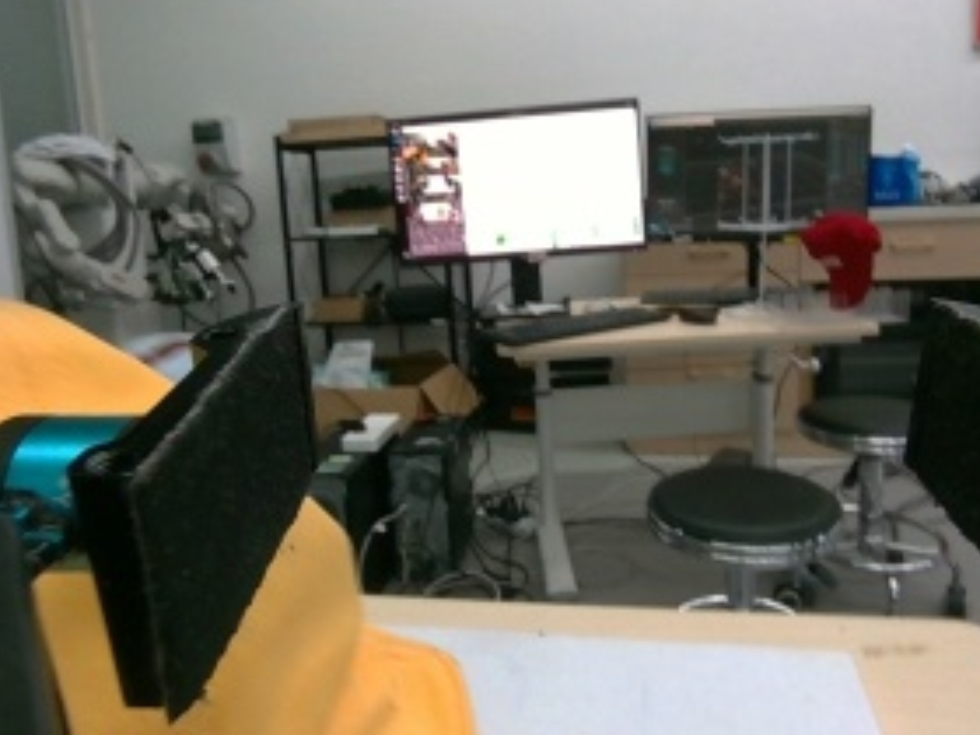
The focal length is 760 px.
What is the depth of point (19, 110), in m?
3.217
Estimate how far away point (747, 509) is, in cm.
124.2
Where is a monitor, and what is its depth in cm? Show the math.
Pixel: (740, 162)
Opposite edges: (647, 176), (867, 166)
Size in pixels = √((867 - 647)² + (176 - 166)²) = 220 px
Physical size ≈ 52.8 cm
Depth = focal length · physical size / size in pixels = 760 · 52.8 / 220 = 182.4 cm
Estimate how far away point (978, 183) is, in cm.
263.0
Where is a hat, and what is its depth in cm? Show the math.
Pixel: (845, 239)
Opposite edges: (830, 216), (867, 295)
Size in pixels = √((867 - 830)² + (295 - 216)²) = 87 px
Physical size ≈ 18.2 cm
Depth = focal length · physical size / size in pixels = 760 · 18.2 / 87 = 159.0 cm
